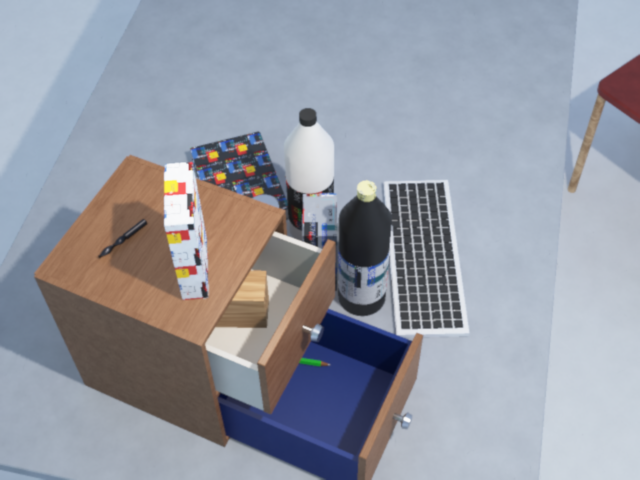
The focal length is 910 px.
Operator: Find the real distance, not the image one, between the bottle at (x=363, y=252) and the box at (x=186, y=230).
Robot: That's roughly 0.42 m.
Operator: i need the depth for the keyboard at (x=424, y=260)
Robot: The keyboard at (x=424, y=260) sits about 1.71 m away.
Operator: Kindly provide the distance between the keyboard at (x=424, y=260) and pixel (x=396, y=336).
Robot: Close to 0.27 m.
